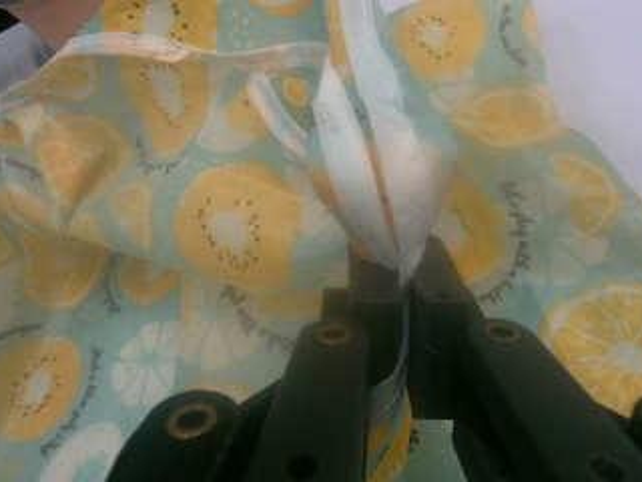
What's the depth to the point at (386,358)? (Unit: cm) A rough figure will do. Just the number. 8
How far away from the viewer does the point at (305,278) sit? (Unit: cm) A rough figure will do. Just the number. 15
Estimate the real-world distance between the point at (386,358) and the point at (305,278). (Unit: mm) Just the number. 74
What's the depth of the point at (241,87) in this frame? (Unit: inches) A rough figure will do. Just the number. 7
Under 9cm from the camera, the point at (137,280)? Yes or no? no
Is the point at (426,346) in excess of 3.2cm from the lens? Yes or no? yes
